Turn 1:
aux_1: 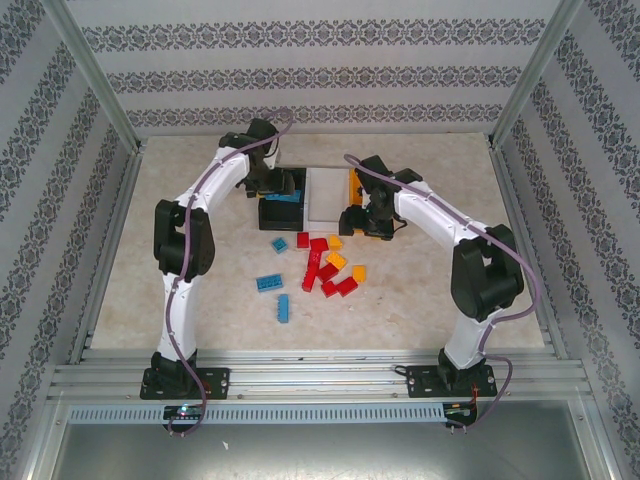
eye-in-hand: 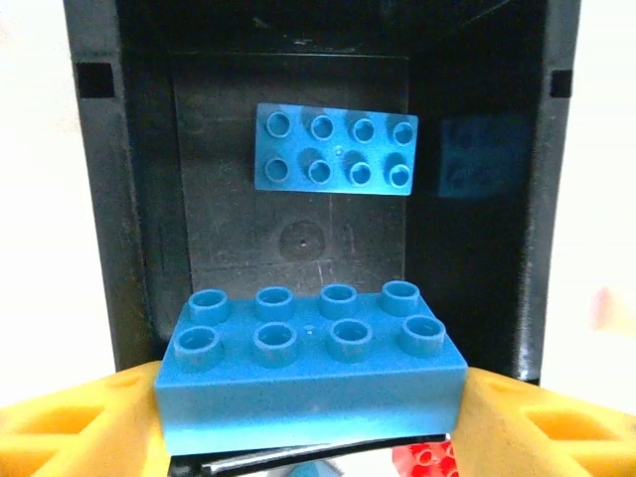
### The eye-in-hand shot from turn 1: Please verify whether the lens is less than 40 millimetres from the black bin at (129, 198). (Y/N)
N

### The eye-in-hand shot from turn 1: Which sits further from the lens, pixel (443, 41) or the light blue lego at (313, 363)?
Pixel (443, 41)

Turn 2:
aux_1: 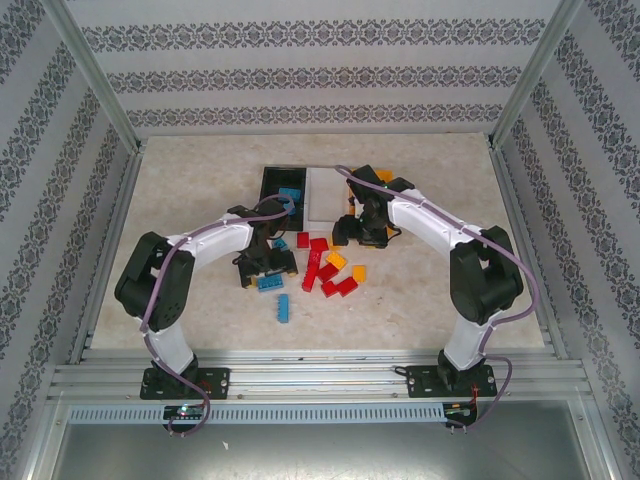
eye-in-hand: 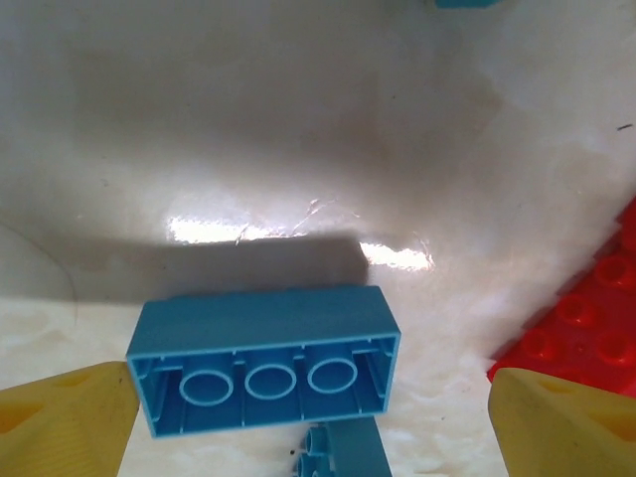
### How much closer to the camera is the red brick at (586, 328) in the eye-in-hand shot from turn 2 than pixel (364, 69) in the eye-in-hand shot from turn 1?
43 millimetres

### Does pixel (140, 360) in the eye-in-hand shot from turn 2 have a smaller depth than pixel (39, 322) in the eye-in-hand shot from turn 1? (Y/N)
Y

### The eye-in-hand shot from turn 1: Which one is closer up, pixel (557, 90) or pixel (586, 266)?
Pixel (557, 90)

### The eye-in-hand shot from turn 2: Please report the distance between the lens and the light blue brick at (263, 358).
Around 97 millimetres

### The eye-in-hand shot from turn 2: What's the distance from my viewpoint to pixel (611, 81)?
Around 94 millimetres

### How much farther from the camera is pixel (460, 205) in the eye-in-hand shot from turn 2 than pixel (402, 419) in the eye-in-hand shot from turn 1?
23 millimetres

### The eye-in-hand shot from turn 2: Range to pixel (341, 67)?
Around 84 millimetres

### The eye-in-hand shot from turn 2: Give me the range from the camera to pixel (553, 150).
Around 102 millimetres

